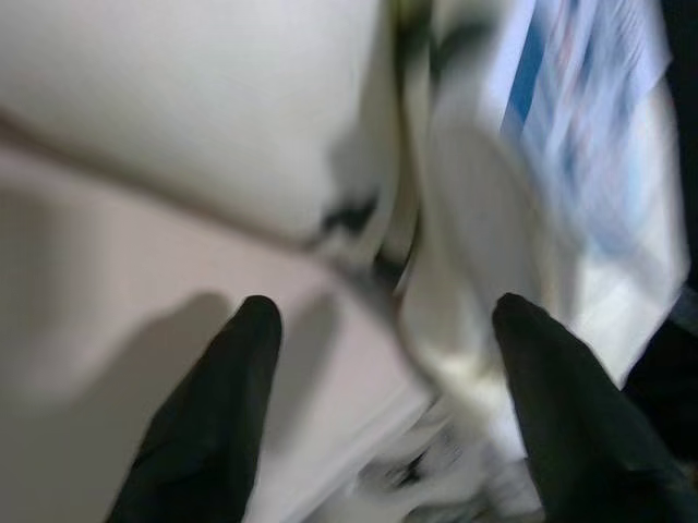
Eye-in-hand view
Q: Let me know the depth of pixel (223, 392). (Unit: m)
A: around 0.071m
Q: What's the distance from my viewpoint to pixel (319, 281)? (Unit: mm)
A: around 157mm
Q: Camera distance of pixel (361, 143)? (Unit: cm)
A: around 11.1cm
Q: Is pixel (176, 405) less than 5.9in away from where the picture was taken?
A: yes
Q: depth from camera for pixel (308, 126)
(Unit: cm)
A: around 10.3cm
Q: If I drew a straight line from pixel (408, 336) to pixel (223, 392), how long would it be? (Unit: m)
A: around 0.121m
